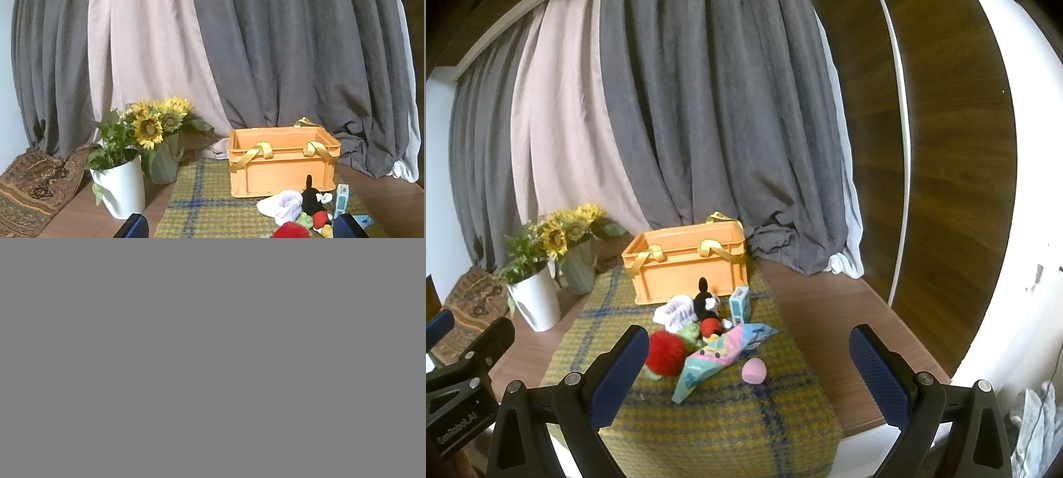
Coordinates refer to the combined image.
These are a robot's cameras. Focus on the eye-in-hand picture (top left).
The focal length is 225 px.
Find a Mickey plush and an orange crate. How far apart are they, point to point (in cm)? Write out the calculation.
Mickey plush: at (314, 204), depth ~ 46.0 cm
Orange crate: at (281, 166), depth ~ 56.3 cm
Difference in the image plane ~ 9.6 cm
Depth difference = 56.3 - 46.0 = 10.3 cm
Total distance = sqrt(difference in the image plane**2 + depth difference**2) = sqrt(9.6**2 + 10.3**2) = 14.1 cm
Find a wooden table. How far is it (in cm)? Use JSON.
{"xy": [71, 231], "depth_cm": 45.7}
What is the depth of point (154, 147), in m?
0.57
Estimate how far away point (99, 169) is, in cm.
45.1
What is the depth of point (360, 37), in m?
0.56
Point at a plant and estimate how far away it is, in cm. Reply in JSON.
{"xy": [114, 142], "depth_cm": 46.6}
